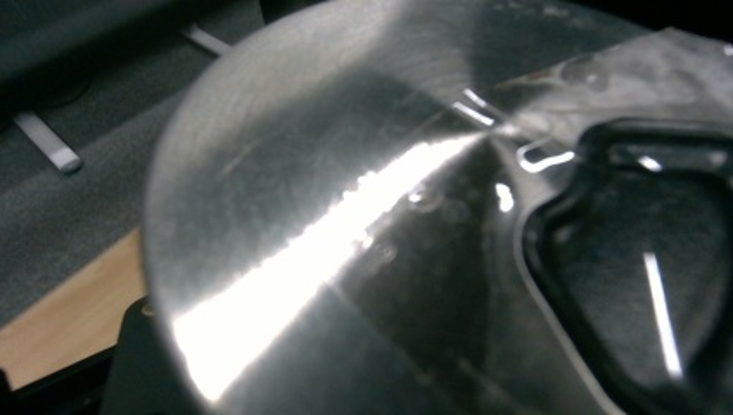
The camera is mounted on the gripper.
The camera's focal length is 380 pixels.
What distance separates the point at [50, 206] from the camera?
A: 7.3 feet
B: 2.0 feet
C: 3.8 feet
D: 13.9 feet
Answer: C: 3.8 feet
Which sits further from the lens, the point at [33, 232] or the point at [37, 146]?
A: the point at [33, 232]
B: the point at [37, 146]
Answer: B: the point at [37, 146]
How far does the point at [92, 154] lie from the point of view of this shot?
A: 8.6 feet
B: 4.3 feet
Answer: B: 4.3 feet
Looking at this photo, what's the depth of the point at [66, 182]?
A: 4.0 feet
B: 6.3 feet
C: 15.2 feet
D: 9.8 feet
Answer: A: 4.0 feet
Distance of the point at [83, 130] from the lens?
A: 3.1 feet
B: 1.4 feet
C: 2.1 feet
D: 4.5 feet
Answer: D: 4.5 feet
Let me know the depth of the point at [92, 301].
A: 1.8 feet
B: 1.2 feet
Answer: B: 1.2 feet
